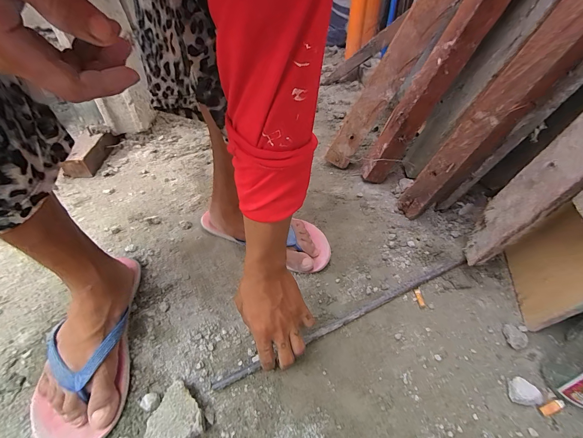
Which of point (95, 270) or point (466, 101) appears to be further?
point (466, 101)

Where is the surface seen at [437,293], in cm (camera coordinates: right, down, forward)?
(23.5, 12.0, 46.3)

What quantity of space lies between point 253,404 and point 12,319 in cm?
40.3

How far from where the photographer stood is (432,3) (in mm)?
498

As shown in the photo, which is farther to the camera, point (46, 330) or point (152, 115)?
point (152, 115)

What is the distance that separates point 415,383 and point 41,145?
53.0cm

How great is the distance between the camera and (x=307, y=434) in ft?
1.109

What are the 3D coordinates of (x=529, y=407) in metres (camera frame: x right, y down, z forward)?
(0.291, 0.230, 0.352)

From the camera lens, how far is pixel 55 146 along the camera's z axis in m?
0.334

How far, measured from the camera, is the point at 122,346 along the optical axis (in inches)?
15.68

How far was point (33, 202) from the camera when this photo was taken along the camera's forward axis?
12.17 inches

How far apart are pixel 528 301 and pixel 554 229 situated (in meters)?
0.116

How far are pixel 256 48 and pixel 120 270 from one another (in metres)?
0.408

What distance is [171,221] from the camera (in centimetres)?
60.2

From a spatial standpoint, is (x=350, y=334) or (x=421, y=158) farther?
(x=421, y=158)

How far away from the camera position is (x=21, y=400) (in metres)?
0.371

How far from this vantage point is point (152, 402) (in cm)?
35.6

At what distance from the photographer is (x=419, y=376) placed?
14.88 inches

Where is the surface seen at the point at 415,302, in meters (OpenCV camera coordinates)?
(0.195, 0.131, 0.452)

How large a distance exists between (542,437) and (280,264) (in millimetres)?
360

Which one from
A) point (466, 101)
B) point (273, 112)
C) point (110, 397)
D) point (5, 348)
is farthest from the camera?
point (466, 101)

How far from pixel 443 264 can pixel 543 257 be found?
0.140m

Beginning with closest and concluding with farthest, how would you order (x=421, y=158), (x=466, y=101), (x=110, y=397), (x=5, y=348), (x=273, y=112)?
1. (x=273, y=112)
2. (x=110, y=397)
3. (x=5, y=348)
4. (x=466, y=101)
5. (x=421, y=158)
